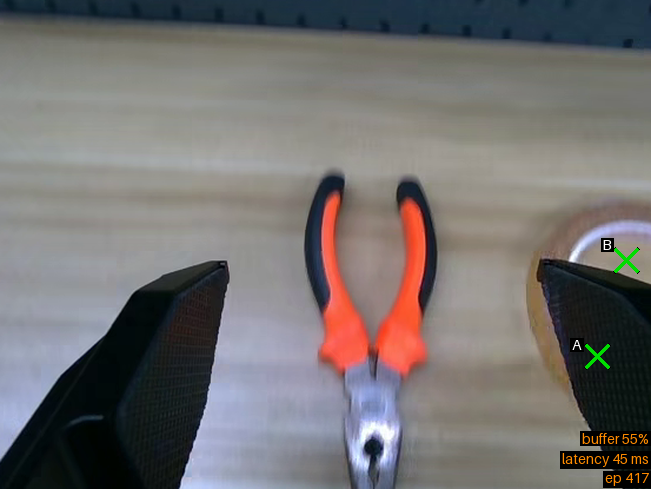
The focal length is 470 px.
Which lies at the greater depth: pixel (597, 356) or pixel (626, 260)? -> pixel (626, 260)
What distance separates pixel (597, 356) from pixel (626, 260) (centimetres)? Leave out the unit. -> 17.9
